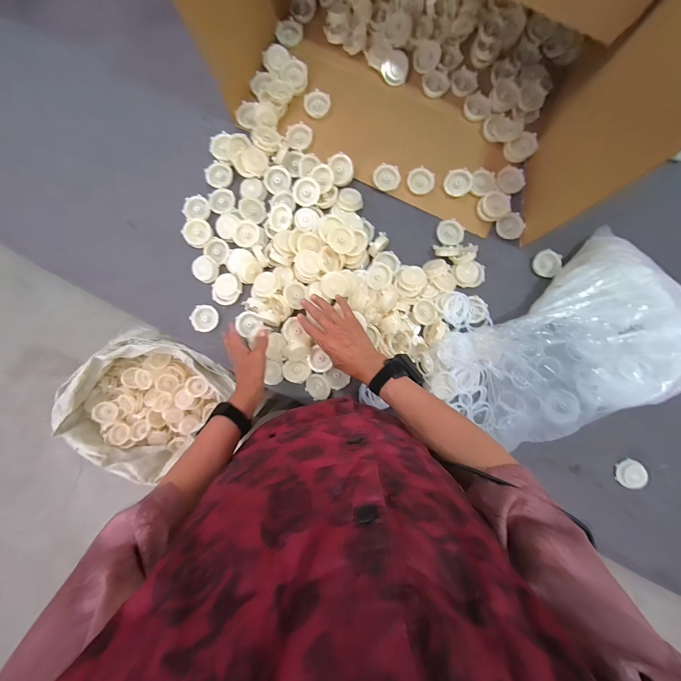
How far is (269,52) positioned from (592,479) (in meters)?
1.19

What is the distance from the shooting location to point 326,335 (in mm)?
507

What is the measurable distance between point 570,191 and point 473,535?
0.57 meters

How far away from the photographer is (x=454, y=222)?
25.32 inches

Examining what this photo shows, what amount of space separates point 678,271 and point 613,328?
549 millimetres

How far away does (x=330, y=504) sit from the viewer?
0.21 m

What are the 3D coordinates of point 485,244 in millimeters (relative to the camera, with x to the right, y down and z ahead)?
(350, -231, 695)

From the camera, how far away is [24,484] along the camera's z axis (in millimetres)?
1314

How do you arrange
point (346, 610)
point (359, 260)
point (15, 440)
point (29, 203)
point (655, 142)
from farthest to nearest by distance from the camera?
point (15, 440) → point (29, 203) → point (359, 260) → point (655, 142) → point (346, 610)

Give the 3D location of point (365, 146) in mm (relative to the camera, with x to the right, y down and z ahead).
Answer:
(58, -443, 661)

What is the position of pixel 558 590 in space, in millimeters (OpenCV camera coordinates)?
(160, 183, 212)

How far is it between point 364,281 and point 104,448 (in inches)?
31.84

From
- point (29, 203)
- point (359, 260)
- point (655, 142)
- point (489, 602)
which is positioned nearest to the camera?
point (489, 602)

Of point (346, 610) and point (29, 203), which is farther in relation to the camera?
point (29, 203)

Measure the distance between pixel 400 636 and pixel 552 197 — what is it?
27.01 inches

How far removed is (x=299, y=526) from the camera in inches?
7.74

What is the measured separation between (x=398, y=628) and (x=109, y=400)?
3.250ft

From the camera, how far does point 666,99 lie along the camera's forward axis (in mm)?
343

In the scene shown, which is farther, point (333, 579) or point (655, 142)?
point (655, 142)

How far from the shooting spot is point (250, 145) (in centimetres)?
63.8

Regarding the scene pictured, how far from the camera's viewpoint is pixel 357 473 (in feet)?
0.78

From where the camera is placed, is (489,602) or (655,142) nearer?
(489,602)

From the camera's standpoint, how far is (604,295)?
54.0 cm
